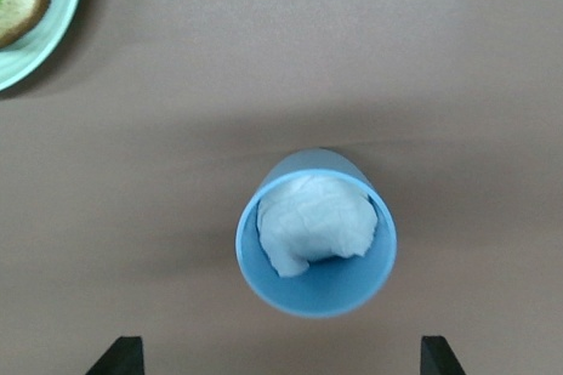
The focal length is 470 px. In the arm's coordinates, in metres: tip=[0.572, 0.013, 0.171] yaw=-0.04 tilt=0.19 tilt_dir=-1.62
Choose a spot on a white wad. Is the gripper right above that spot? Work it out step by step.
White wad: at (314, 225)
Spot straight below the gripper: (294, 231)
Error right in the image ≈ 0.011 m
Error up in the image ≈ 0.004 m
Image right, in the arm's axes = (cos(yaw), sin(yaw)) = (cos(-0.04), sin(-0.04)) = (0.999, -0.040)
Image up, in the arm's axes = (-sin(yaw), cos(yaw)) = (0.040, 0.999)
Move = error right × image right + error up × image up = 0.011 × (0.999, -0.040) + 0.004 × (0.040, 0.999) = (0.011, 0.004) m
New position = tip + move = (0.572, 0.013) + (0.011, 0.004) = (0.583, 0.017) m
Length of the move = √(0.011² + 0.004²) = 0.012 m
Lined up (within 0.02 m)? 0.012 < 0.02, so yes
